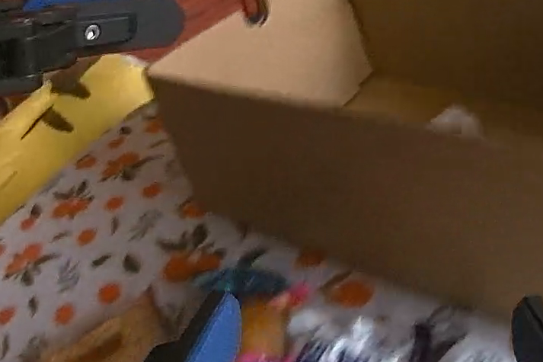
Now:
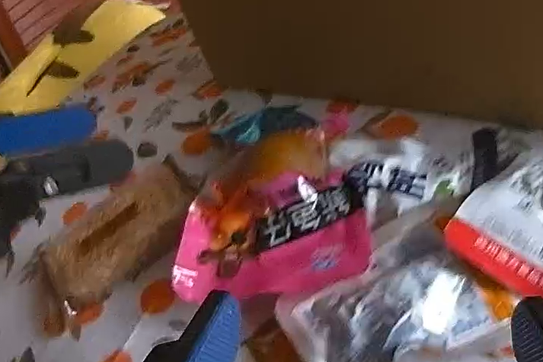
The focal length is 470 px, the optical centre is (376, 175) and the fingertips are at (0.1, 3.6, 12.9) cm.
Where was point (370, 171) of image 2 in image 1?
[320, 351]
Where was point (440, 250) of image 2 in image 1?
out of view
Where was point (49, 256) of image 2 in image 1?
out of view
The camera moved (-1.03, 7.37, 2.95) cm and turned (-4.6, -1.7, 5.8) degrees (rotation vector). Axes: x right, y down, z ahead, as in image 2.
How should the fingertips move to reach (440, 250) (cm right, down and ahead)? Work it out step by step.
Same point in image 1: out of view, so can't triangulate
Depth ≈ 16.6 cm
Right of the camera = (x - centre x) · depth / focal length = (440 - 376) · 16.6 / 470 = 2.3 cm
Down from the camera = (y - centre y) · depth / focal length = (250 - 175) · 16.6 / 470 = 2.6 cm
Offset = (right, down, depth) - fingertips = (2.3, 2.6, 16.6) - (0.1, 3.6, 12.9) = (2.2, -1.0, 3.7) cm
If I closed now, would that point be between the fingertips? no
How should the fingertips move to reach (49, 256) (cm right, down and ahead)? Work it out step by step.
Same point in image 1: out of view, so can't triangulate
Depth ≈ 20.1 cm
Right of the camera ≈ -17.2 cm
Down from the camera ≈ 4.3 cm
Offset = (right, down, depth) - fingertips = (-17.2, 4.3, 20.1) - (0.1, 3.6, 12.9) = (-17.3, 0.7, 7.2) cm
If I closed now, would that point be between the fingertips? no
